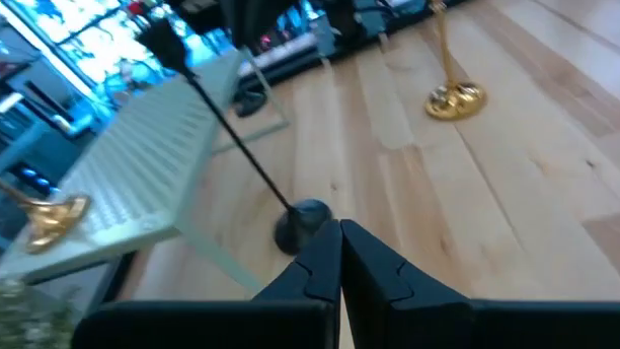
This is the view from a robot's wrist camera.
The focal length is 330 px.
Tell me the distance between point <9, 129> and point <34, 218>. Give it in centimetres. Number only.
377.4
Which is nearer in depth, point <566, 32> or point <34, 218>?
point <34, 218>
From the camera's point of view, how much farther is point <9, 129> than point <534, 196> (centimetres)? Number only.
276.2
